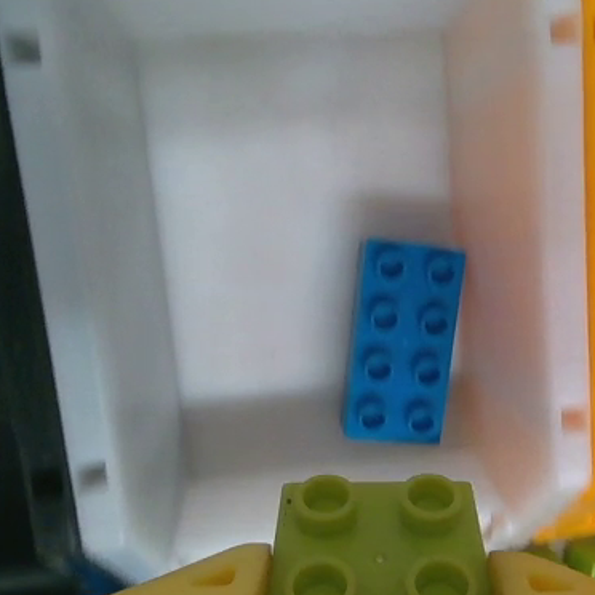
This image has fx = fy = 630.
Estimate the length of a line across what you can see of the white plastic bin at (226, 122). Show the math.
Actual span ≈ 11.9 cm
Edges: (39, 271), (584, 259)
Span in the image = √((584 - 39)² + (271 - 259)²) = 545 px
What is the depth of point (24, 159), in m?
0.127
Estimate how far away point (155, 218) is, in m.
0.200
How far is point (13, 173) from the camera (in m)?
0.126
